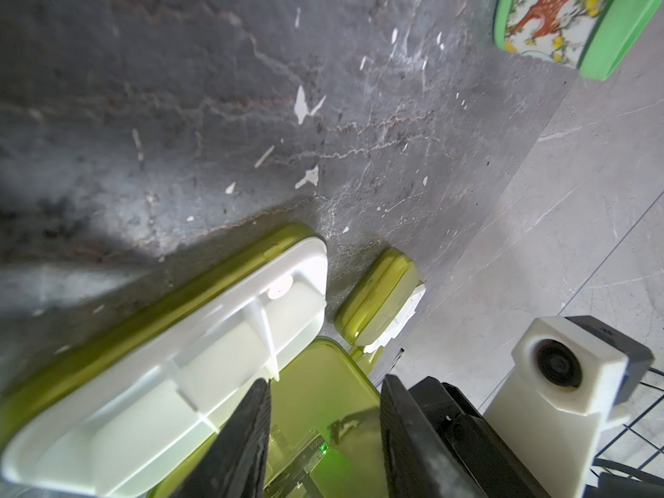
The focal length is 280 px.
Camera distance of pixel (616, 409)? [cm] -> ~13.3 cm
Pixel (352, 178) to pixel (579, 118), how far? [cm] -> ~55.9 cm
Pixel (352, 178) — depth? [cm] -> ~11.8 cm
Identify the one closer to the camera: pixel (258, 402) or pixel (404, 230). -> pixel (258, 402)
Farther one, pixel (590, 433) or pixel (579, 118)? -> pixel (579, 118)
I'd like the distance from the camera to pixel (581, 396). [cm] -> ~12.7 cm
